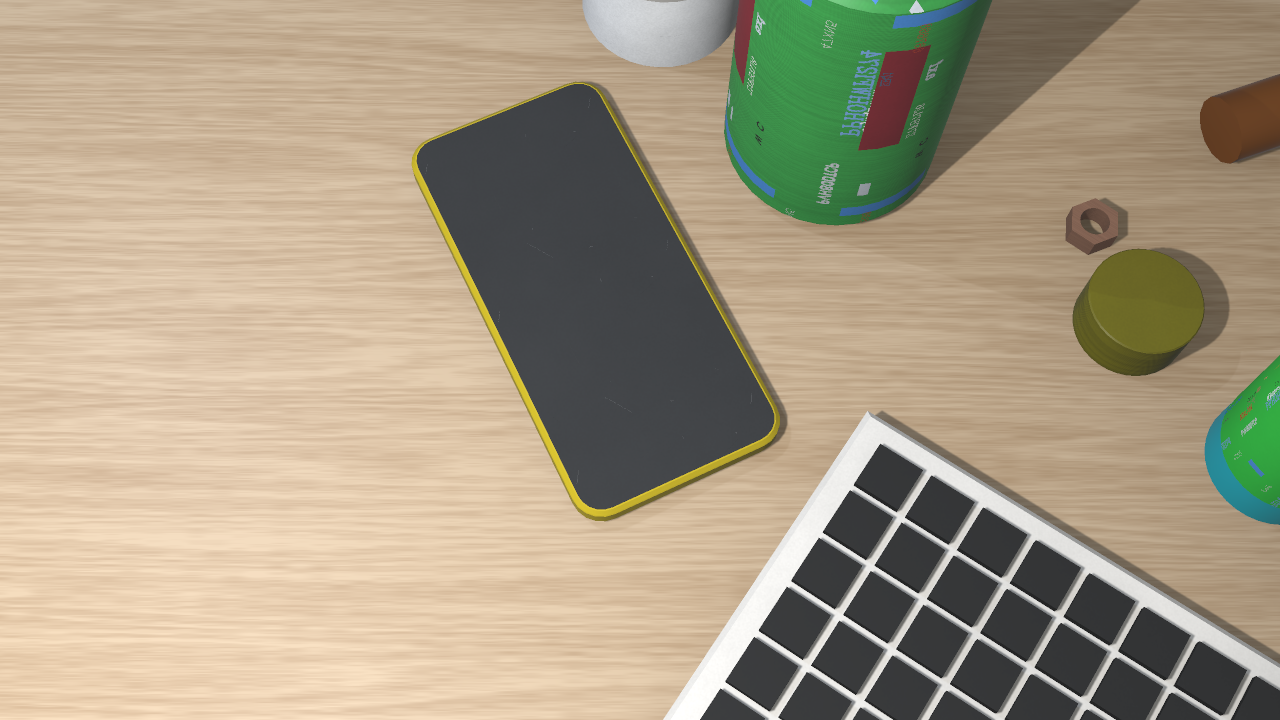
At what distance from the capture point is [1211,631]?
1.554 feet

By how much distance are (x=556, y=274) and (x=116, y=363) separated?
0.152 metres

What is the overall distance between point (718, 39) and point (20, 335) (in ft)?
0.880

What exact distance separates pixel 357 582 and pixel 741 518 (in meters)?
0.126

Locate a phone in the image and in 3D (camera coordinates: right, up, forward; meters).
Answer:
[594, 301], at (-0.015, 0.020, 0.521)

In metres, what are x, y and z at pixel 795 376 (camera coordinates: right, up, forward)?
(0.053, -0.006, 0.520)

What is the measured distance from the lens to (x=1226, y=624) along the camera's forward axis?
489 mm

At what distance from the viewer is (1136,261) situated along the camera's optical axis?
0.516m

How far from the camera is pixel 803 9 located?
1.421 ft

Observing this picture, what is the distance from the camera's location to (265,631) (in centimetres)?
48.3

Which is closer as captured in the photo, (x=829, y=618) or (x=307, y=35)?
(x=829, y=618)

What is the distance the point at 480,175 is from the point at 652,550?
0.147 m

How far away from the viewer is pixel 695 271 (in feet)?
1.724

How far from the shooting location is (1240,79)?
22.39 inches

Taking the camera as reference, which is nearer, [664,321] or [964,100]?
[664,321]

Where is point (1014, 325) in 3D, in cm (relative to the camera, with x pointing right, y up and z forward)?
(13.0, 1.2, 52.8)

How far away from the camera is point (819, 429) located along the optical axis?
51.3 centimetres

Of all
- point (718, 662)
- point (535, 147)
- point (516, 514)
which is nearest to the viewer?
point (718, 662)

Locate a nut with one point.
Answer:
[1096, 215]
